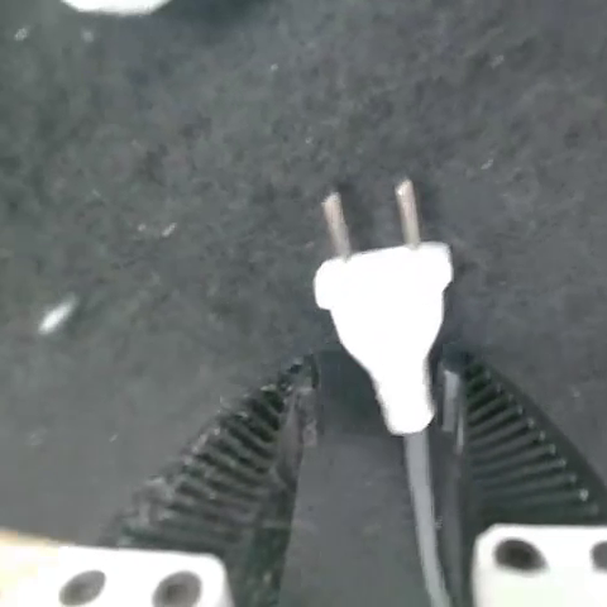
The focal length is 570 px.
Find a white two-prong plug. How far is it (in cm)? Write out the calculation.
Location: (383, 294)
Opposite edges: (314, 296), (442, 312)
Apparent size = √((442 − 314)² + (312 − 296)²) = 129 px
True size ≈ 2.5 cm
Depth = focal length × true size / apparent size = 570 × 2.5 / 129 = 11.0 cm
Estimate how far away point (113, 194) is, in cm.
10.4
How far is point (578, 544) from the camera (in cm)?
7.7
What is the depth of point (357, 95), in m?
0.097
